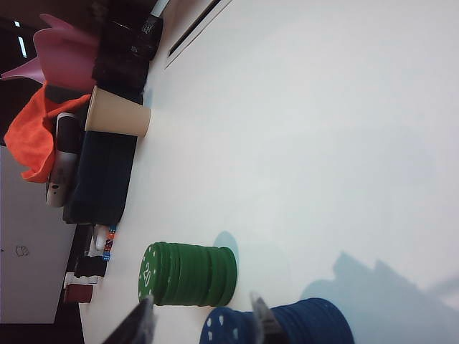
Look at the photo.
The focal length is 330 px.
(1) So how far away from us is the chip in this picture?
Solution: 11.9 cm.
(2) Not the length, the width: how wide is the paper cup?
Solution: 5.9 cm.
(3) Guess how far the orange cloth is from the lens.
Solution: 60.4 cm.
